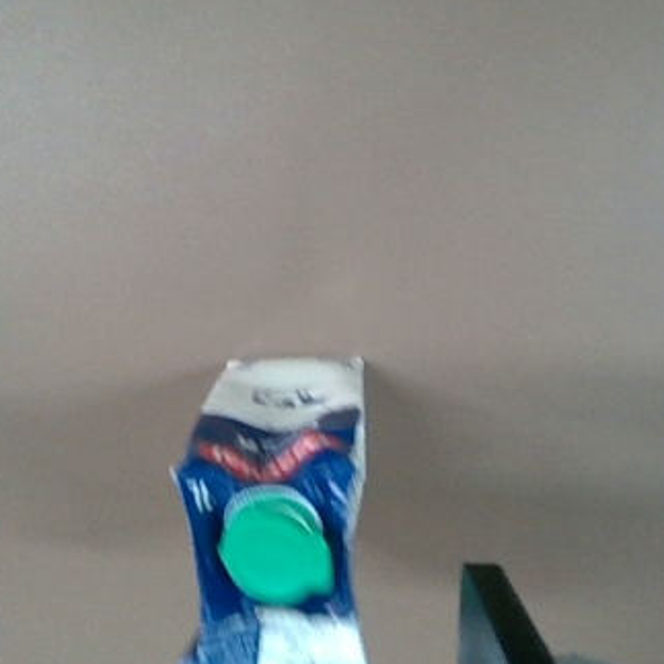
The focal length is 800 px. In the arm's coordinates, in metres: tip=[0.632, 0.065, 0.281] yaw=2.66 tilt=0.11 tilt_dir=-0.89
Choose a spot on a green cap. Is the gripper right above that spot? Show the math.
Green cap: at (274, 551)
Spot straight below the gripper: (298, 406)
Gap right in the image ≈ -0.001 m
Gap up in the image ≈ -0.026 m
Image right, in the arm's axes = (cos(yaw), sin(yaw)) = (cos(2.66), sin(2.66)) = (-0.886, 0.463)
Image up, in the arm's axes = (-sin(yaw), cos(yaw)) = (-0.463, -0.886)
Move = gap right * image right + gap up * image up = -0.001 * (-0.886, 0.463) + (-0.026) * (-0.463, -0.886) = (0.013, 0.023) m
Goal = tip + move = (0.632, 0.065) + (0.013, 0.023) = (0.645, 0.088) m
Distance to move = sqrt(0.013^2 + 0.023^2) = 0.026 m
Lined up (within 0.02 m)? 0.026 >= 0.02, so no
